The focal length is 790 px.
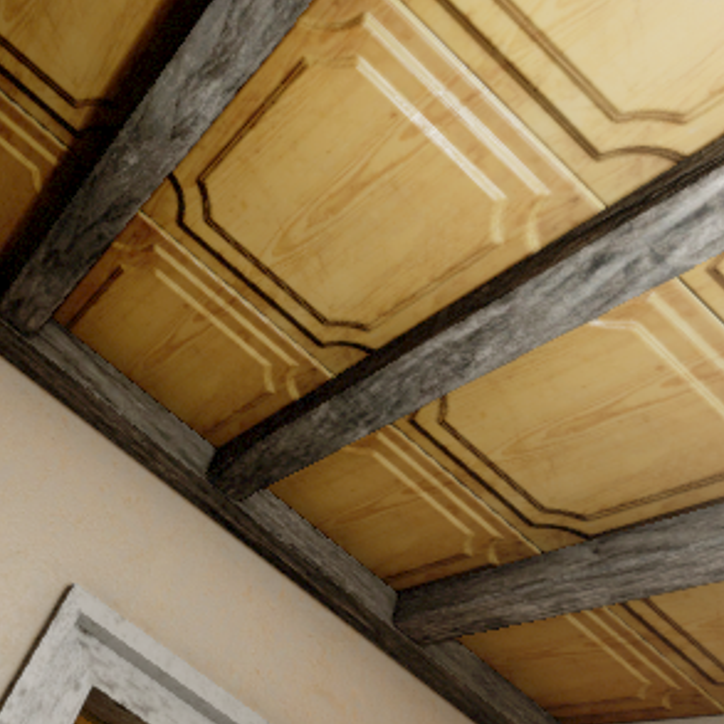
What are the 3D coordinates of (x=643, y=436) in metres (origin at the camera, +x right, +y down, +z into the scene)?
(0.66, 0.18, 2.10)

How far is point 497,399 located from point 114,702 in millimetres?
1377

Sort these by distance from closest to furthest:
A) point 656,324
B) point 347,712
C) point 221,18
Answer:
point 221,18 → point 656,324 → point 347,712

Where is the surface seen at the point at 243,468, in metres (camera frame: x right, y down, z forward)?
(-0.38, 0.33, 2.44)

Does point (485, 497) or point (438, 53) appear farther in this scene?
point (485, 497)

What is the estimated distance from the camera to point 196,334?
88.8 inches

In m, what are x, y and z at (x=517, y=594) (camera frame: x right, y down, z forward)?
(0.44, 0.69, 2.50)

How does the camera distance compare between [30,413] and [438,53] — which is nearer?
[438,53]

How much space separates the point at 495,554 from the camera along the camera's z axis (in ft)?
8.48

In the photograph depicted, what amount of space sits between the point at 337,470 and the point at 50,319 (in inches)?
40.3

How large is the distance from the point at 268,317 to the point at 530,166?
0.79 meters

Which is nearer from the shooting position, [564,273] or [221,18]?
[221,18]

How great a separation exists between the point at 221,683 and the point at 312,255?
1395 millimetres

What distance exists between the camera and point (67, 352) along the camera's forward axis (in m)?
2.36

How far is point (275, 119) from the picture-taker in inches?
68.2

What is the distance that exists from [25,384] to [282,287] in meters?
0.97

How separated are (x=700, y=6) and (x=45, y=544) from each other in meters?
2.02

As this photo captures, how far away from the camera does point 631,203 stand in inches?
64.8

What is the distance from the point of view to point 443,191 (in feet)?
5.79

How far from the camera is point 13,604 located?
2086mm

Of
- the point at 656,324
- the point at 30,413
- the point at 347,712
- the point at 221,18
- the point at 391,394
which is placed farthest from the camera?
the point at 347,712

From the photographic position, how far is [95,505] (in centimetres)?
239

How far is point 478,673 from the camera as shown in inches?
118
